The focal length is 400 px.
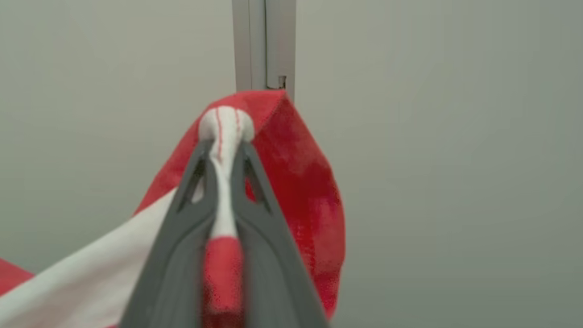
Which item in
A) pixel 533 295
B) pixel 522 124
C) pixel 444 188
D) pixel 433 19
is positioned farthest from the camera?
pixel 533 295

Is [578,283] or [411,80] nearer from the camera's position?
[411,80]

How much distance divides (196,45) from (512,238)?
428 millimetres

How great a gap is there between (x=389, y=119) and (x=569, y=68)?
0.17 metres

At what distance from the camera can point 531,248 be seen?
505mm

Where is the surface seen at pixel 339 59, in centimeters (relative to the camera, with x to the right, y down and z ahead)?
(5.1, -11.3, 42.7)

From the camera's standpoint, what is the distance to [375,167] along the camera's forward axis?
1.569 ft

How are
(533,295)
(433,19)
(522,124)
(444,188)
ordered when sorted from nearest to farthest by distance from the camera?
1. (433,19)
2. (522,124)
3. (444,188)
4. (533,295)

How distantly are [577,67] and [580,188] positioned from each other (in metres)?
0.13

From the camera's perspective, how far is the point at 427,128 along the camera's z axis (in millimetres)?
453

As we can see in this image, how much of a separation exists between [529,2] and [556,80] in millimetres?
85

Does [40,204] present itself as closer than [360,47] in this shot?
No

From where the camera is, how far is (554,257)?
1.664 ft

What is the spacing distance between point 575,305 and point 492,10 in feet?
1.24

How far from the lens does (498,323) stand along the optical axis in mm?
558

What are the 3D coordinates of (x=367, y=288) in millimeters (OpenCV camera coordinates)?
(98, 164, 557)

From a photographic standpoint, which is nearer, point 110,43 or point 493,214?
point 110,43

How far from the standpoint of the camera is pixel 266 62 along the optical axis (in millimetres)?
442

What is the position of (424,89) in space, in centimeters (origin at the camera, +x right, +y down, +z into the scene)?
(13.9, -8.0, 43.4)

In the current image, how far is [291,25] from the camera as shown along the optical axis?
1.364 feet

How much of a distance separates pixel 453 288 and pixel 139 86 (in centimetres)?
46.8

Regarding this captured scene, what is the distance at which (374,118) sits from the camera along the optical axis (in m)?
0.45

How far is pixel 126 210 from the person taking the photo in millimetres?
539
